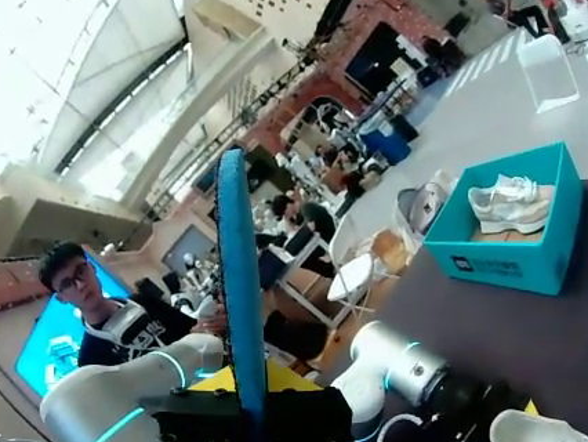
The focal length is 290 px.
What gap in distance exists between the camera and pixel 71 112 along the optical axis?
508.3cm

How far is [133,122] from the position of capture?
680.2cm

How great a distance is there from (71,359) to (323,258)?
2221mm

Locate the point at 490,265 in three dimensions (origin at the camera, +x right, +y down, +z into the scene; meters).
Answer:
(0.426, 0.080, 0.515)

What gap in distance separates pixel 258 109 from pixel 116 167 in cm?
426.6

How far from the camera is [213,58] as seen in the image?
7071 mm

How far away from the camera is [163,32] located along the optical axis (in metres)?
6.048

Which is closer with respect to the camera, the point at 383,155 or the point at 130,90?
the point at 383,155

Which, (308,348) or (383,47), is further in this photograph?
(383,47)

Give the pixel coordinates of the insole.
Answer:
(243, 329)

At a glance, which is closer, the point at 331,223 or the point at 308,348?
the point at 308,348

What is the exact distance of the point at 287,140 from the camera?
7.039m

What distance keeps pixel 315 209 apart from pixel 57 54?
6.108 metres

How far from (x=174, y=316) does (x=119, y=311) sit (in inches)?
10.54

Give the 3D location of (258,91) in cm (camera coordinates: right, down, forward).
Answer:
(-88.7, -364.8, 756.9)

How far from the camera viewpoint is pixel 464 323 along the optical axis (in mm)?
554

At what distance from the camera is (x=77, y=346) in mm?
1109

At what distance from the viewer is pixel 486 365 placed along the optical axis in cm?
42.0
